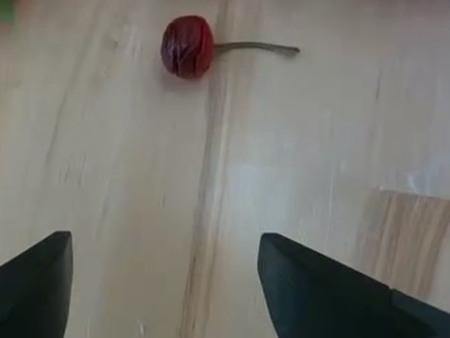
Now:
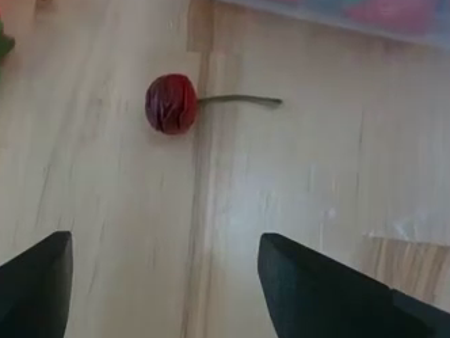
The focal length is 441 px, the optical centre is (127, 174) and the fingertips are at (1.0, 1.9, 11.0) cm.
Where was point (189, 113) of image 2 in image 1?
[206, 56]
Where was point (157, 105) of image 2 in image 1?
[174, 46]
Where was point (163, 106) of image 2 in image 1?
[180, 48]
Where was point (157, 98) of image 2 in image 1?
[174, 39]
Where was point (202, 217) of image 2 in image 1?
[213, 170]
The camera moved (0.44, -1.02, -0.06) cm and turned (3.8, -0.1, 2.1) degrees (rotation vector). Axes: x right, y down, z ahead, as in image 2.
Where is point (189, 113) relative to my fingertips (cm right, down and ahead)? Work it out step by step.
In image 1: (206, 56)
Lens distortion: small
Without the rotation = (206, 56) rotated by (-3.8, 0.1, -2.1) degrees = (202, 84)
Shift in y = 84 - 113 = -29 px
Pixels from centre = 84 - 174 = -90 px
Depth = (focal length · move down - pixels from centre · move ahead) / shift = (441 · (-1.02) - (-90) · (-0.06)) / (-29) = (-449.82 - 5.4) / (-29) = -455.22 / (-29) = 15.7 cm
Right of the camera = (x - centre x) · depth / focal length = (189 - 127) · 15.7 / 441 = 2.2 cm
Down from the camera = (y - centre y) · depth / focal length = (113 - 174) · 15.7 / 441 = -2.2 cm
From the fingertips = (right, down, depth) - fingertips = (2.2, -2.2, 15.7) - (1.0, 1.9, 11.0) = (1.2, -4.1, 4.7) cm
Between the fingers? no
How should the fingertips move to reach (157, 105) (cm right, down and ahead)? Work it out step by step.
In image 1: (174, 46)
Lens distortion: small
Without the rotation = (174, 46) rotated by (-3.8, 0.1, -2.1) degrees = (170, 76)
Shift in y = 76 - 105 = -29 px
Pixels from centre = 76 - 174 = -98 px
Depth = (focal length · move down - pixels from centre · move ahead) / shift = (441 · (-1.02) - (-98) · (-0.06)) / (-29) = (-449.82 - 5.88) / (-29) = -455.7 / (-29) = 15.7 cm
Right of the camera = (x - centre x) · depth / focal length = (157 - 127) · 15.7 / 441 = 1.1 cm
Down from the camera = (y - centre y) · depth / focal length = (105 - 174) · 15.7 / 441 = -2.5 cm
From the fingertips = (right, down, depth) - fingertips = (1.1, -2.5, 15.7) - (1.0, 1.9, 11.0) = (0.1, -4.4, 4.7) cm
Between the fingers? no
